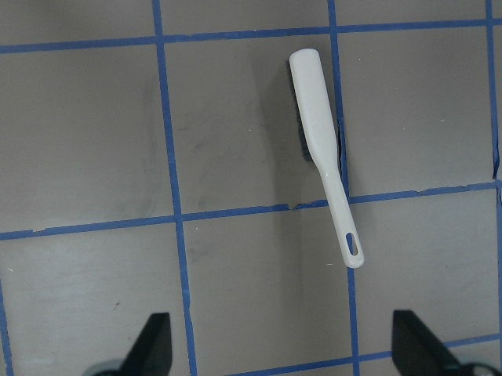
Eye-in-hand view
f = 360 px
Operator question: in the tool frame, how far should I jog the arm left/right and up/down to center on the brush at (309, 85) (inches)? Aligning the claw with the brush at (309, 85) in the tool frame takes 2.2 in to the right and 6.2 in up.
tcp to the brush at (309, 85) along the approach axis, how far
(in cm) 30.4 cm more.
